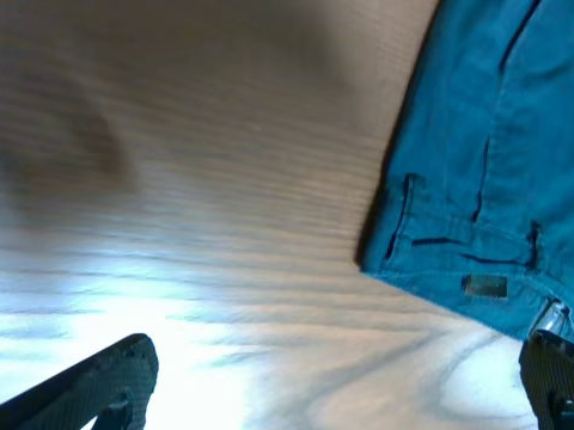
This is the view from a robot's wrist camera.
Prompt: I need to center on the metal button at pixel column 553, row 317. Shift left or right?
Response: Right

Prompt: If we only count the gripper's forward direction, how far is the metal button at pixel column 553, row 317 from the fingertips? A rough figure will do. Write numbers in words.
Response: Fifteen centimetres

